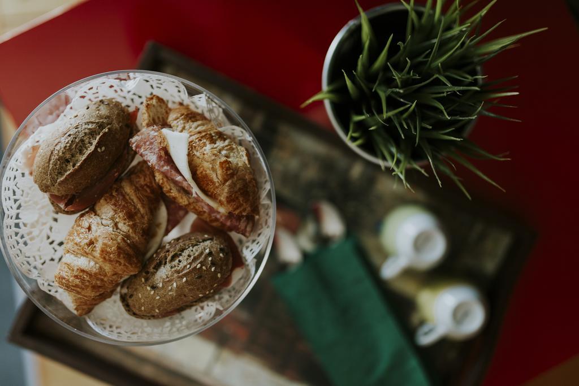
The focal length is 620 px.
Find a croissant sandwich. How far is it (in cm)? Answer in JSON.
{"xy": [109, 240], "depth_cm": 47.1}
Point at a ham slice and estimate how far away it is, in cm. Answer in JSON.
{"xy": [173, 173], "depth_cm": 47.4}
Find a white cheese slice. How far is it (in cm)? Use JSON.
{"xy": [183, 163], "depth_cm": 47.0}
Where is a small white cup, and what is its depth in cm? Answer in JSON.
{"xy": [411, 241], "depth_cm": 69.6}
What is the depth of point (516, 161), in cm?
71.5
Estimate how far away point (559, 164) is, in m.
0.717
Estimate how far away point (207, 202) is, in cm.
48.4
